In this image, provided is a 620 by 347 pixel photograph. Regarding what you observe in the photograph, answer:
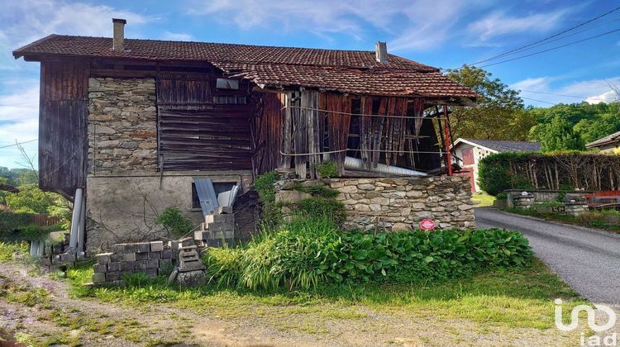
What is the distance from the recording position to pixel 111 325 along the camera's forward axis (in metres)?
5.56

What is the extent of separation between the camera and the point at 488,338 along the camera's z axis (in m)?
4.98

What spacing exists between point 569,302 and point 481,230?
2650mm

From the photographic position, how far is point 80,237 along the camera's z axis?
1173 cm

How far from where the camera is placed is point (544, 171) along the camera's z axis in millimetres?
17844

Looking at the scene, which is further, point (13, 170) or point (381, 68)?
point (13, 170)

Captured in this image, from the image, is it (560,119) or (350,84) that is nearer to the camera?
(350,84)

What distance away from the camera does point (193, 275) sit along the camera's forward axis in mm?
7473

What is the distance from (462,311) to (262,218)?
5.95m

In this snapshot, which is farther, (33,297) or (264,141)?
(264,141)

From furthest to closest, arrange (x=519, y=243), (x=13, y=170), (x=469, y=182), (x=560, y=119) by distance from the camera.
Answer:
(x=13, y=170) > (x=560, y=119) > (x=469, y=182) > (x=519, y=243)

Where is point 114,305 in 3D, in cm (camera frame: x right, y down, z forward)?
(-317, 214, 659)

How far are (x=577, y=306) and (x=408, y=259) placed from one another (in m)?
2.63

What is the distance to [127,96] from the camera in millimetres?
11844

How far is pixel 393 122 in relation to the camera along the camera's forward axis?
10.2 m

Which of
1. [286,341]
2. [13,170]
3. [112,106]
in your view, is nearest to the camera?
[286,341]

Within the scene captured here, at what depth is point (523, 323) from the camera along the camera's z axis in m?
5.42

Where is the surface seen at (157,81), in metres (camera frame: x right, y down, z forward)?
(-4.51, -2.73, 12.01)

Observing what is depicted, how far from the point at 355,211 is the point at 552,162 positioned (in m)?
12.9

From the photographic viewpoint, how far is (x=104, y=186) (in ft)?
37.3

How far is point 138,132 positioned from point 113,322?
736 cm

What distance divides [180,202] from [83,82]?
14.5 feet

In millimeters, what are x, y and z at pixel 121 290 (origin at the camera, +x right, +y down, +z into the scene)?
(-3381, 2103, 7293)
